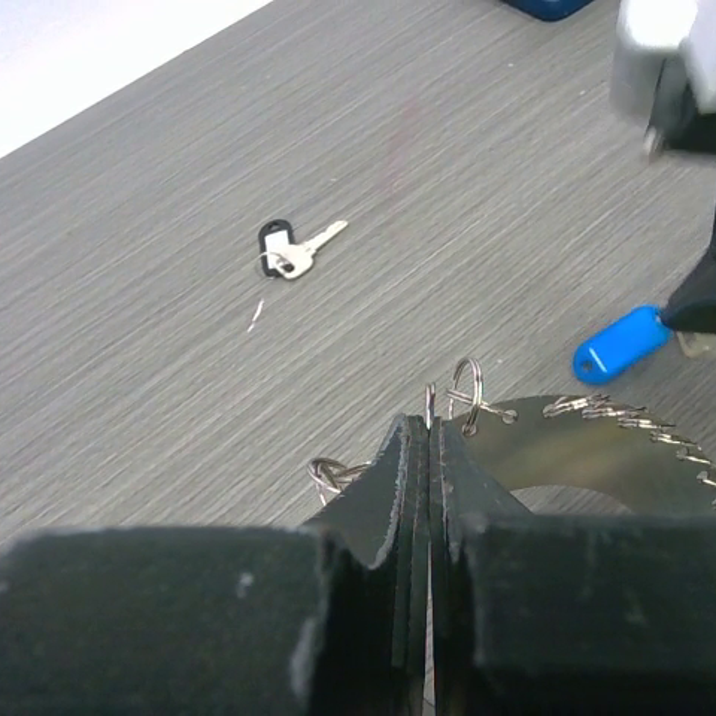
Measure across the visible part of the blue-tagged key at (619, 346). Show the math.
Physical span ≈ 2.0 cm
Edges: (607, 328), (632, 365)
Apparent span = √((632 − 607)² + (365 − 328)²) = 45 px
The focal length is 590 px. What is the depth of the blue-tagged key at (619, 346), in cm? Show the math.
Depth = focal length × physical span / apparent span = 590 × 2.0 / 45 = 26.2 cm
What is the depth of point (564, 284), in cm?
30.6
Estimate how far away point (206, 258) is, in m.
0.372
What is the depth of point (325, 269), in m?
0.346
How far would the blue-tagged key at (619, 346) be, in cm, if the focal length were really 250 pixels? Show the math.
Depth = focal length × physical span / apparent span = 250 × 2.0 / 45 = 11.1 cm
